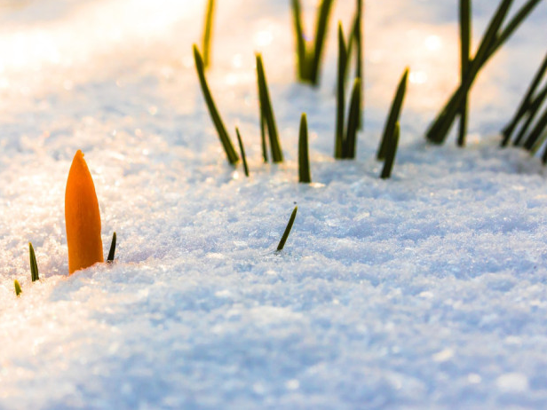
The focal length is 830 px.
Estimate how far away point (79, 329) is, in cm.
20.4
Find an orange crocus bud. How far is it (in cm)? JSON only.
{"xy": [82, 217], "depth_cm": 22.0}
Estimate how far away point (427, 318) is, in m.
0.204
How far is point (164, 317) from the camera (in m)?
0.207
